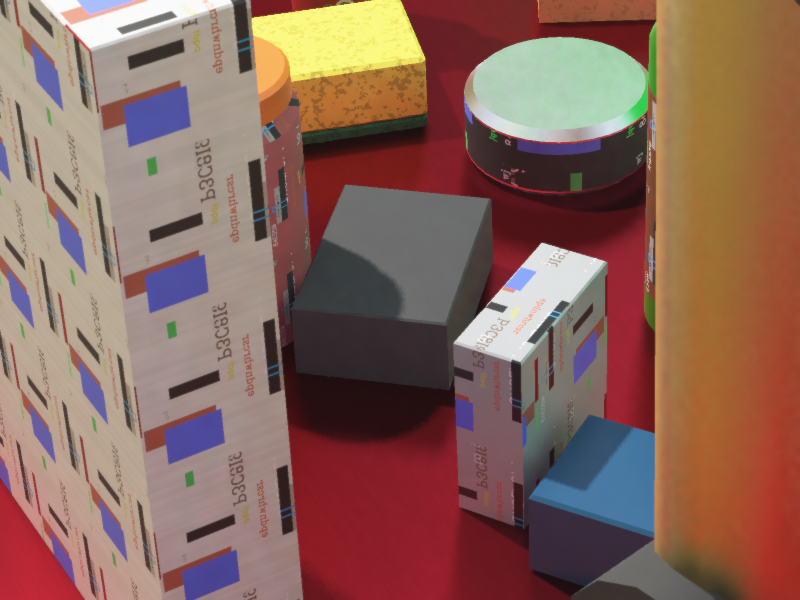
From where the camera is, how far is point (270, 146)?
99.2 cm

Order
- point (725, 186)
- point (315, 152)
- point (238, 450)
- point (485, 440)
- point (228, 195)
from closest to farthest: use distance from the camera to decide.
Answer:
point (725, 186)
point (228, 195)
point (238, 450)
point (485, 440)
point (315, 152)

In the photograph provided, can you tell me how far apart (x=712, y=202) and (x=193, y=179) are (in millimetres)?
174

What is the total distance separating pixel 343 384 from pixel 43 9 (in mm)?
326

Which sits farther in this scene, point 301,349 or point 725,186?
point 301,349

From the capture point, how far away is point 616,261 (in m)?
1.097

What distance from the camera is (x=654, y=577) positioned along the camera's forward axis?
748mm

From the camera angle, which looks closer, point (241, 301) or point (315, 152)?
point (241, 301)

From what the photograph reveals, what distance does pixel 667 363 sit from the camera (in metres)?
0.711

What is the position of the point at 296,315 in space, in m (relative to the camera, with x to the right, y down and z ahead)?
(-0.041, 0.006, 1.026)

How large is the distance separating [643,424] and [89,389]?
0.857ft

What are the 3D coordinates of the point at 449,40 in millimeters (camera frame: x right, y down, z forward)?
(24, -126, 1247)

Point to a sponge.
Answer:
(351, 68)

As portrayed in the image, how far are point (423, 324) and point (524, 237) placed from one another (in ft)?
0.379

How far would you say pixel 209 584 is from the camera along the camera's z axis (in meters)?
0.854

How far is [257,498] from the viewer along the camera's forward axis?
0.845 m

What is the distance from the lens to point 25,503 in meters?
0.976

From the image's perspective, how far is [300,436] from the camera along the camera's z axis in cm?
101.3
